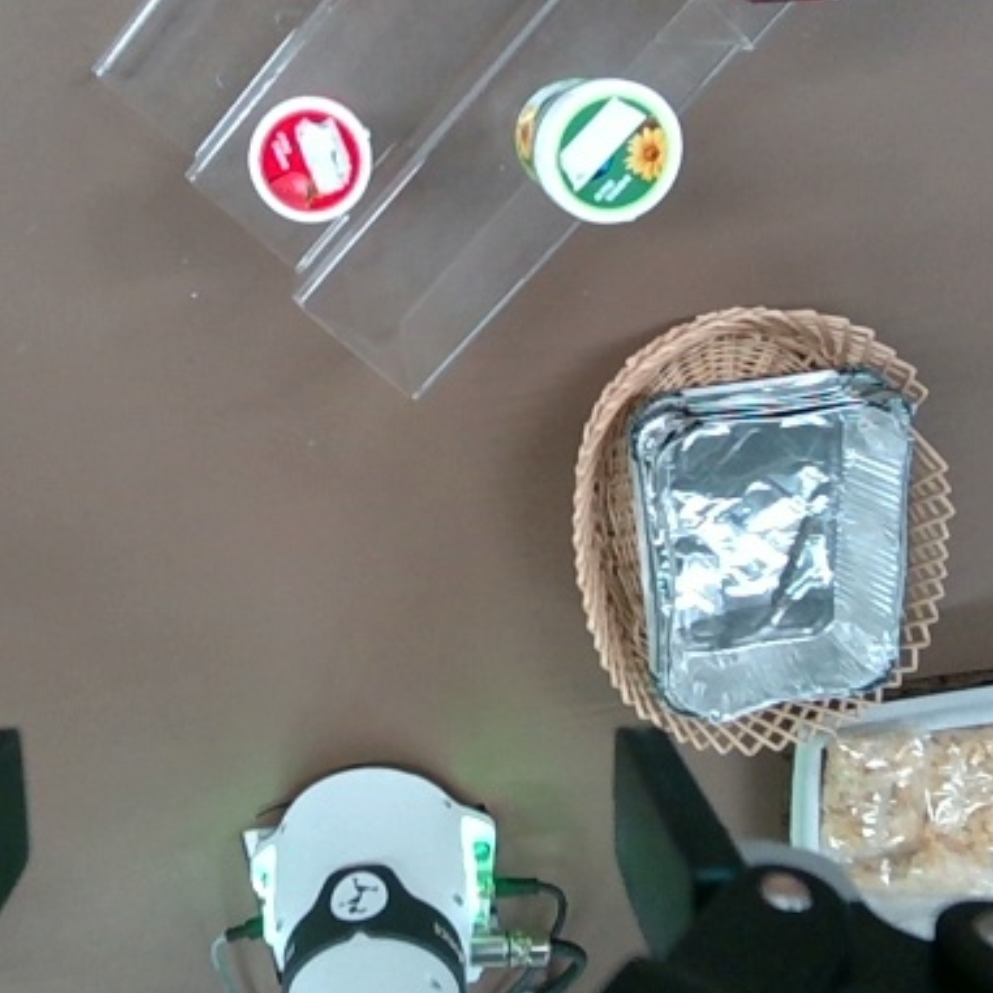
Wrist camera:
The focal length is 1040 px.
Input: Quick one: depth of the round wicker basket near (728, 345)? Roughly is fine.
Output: 63 centimetres
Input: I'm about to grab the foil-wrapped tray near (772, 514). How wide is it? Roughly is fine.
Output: 15 centimetres
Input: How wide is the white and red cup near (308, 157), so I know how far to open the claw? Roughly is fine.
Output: 5 centimetres
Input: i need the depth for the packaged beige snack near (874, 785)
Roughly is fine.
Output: 69 centimetres
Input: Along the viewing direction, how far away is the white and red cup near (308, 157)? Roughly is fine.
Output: 42 centimetres
